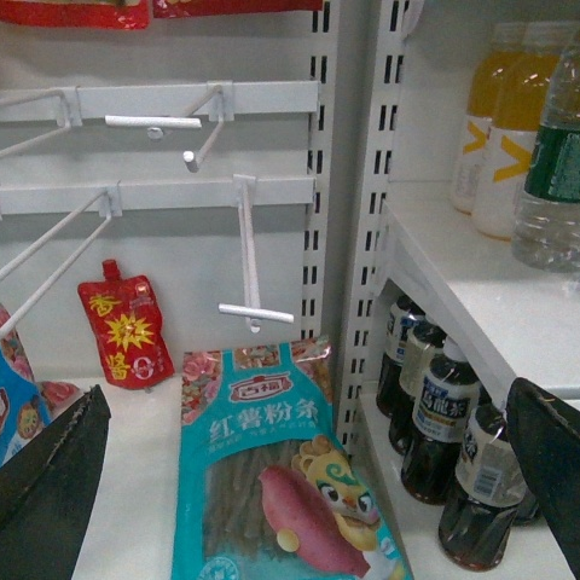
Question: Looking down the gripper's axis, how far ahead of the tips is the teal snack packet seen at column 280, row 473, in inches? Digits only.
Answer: 9.4

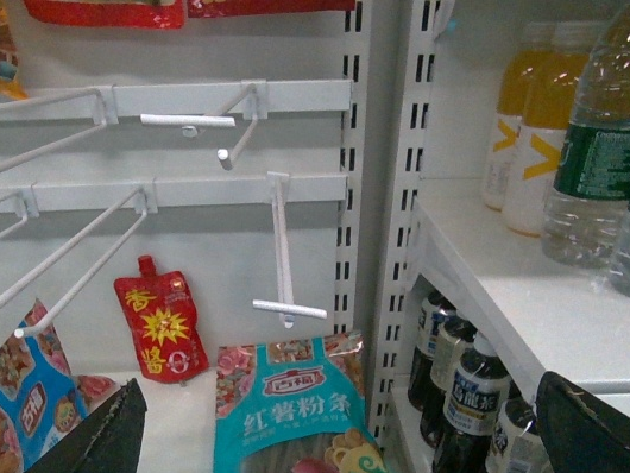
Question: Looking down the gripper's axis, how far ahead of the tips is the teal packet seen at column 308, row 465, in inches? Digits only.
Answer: 9.5

